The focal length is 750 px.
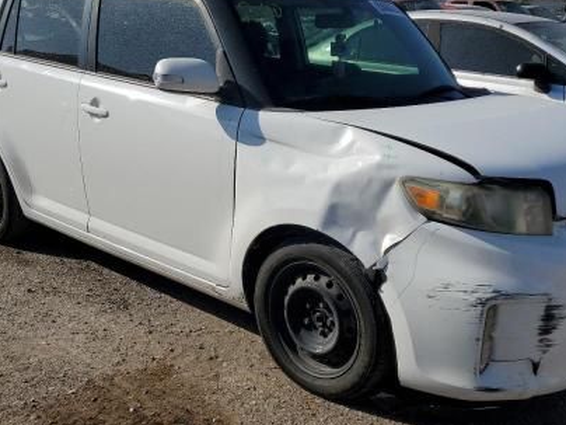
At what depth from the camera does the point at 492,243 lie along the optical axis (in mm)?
2729

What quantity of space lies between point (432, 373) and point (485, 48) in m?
4.72

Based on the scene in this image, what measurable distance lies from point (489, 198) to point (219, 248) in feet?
4.40

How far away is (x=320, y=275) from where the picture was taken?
10.4 ft

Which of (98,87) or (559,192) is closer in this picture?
(559,192)

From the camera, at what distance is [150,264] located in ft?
13.0

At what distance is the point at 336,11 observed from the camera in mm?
4073

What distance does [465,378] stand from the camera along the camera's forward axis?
281 cm

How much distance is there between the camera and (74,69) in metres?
4.25

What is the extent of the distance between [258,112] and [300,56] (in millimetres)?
539

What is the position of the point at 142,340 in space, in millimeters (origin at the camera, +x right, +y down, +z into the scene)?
(-732, 663, 3880)

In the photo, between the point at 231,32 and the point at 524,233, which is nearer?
the point at 524,233

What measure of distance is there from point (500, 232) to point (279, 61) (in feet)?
4.63

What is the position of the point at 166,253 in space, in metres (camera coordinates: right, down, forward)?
(-0.60, 0.21, 3.84)

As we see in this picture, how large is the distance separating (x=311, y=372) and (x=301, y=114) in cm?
114

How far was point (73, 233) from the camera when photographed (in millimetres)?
4481

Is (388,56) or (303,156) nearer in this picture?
(303,156)

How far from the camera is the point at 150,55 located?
152 inches

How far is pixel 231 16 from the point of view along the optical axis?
11.7 ft

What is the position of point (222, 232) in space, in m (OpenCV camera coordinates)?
(-0.29, 0.09, 3.51)

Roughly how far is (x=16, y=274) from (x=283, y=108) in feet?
7.90
